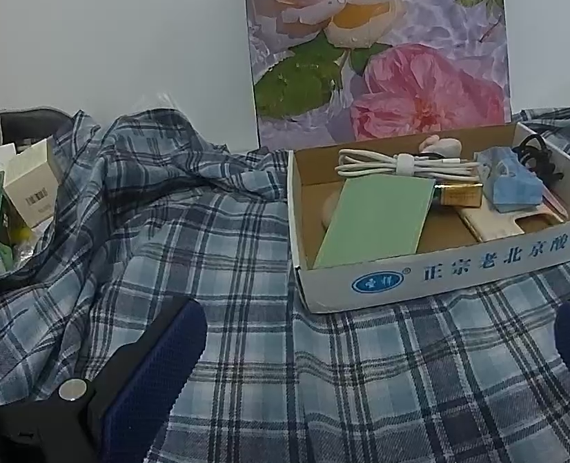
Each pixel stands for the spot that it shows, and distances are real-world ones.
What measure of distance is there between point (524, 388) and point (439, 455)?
59mm

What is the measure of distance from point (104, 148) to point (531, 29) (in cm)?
52.4

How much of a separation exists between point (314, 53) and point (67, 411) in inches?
17.06

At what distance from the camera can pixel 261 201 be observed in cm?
40.0

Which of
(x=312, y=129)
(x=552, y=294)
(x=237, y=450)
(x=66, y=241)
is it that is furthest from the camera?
(x=312, y=129)

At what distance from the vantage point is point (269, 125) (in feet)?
1.538

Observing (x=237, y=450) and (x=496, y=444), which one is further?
(x=237, y=450)

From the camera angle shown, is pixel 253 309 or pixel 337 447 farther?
pixel 253 309

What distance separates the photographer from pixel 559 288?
0.766 feet

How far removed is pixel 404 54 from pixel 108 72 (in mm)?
374

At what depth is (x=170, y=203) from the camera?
0.397m

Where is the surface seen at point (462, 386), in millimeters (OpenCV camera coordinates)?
(87, 84, 196)

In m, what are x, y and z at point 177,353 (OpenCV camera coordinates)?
(-0.027, 0.030, 0.100)

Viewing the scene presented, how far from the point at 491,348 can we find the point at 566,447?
76mm

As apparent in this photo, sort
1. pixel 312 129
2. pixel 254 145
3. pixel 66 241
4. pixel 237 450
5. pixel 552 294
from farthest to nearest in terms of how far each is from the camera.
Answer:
pixel 254 145 > pixel 312 129 > pixel 66 241 > pixel 552 294 > pixel 237 450

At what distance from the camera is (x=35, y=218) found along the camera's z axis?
386 mm

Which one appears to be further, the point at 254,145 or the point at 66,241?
the point at 254,145

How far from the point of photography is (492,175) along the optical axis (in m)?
0.299

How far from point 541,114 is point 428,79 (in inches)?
6.12

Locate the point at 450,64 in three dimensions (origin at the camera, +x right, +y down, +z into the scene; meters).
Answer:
(0.177, -0.182, 0.409)

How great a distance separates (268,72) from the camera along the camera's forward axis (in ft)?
1.468

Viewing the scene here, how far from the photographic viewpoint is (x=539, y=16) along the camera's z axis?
42.0cm

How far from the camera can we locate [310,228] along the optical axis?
1.143ft
